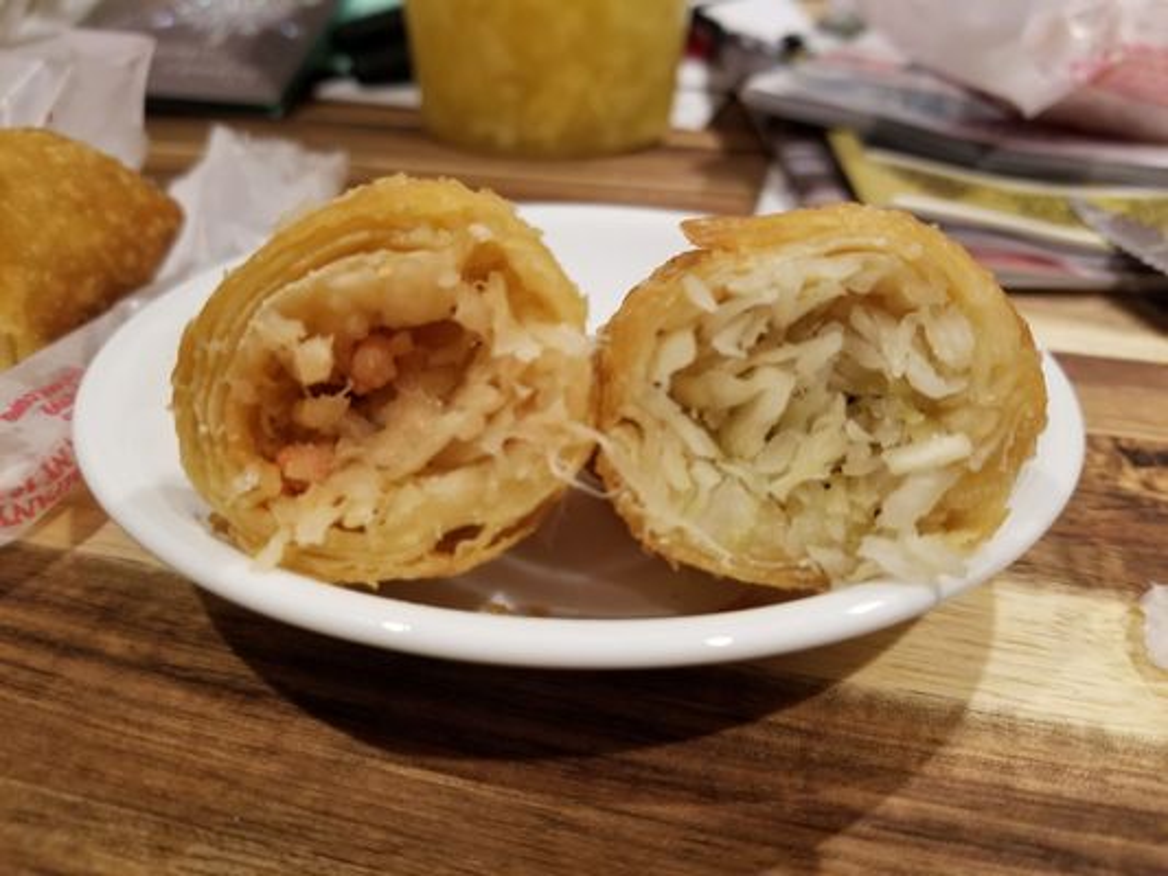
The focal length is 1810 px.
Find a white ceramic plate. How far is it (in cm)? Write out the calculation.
Position in the image: (540, 574)
Edges: (84, 469), (1004, 566)
Size in pixels = √((1004 − 84)² + (566 − 469)²) = 925 px
Physical size ≈ 14.4 cm
Distance = focal length × physical size ÷ size in pixels = 1810 × 14.4 ÷ 925 = 28.2 cm
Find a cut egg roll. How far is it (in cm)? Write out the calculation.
Position in the image: (816, 401)
Edges: (601, 410), (1044, 388)
Size in pixels = √((1044 − 601)² + (410 − 388)²) = 444 px
Physical size ≈ 6.6 cm
Distance = focal length × physical size ÷ size in pixels = 1810 × 6.6 ÷ 444 = 26.9 cm
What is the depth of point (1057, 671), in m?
0.290
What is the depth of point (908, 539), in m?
0.266
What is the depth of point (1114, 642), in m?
0.298
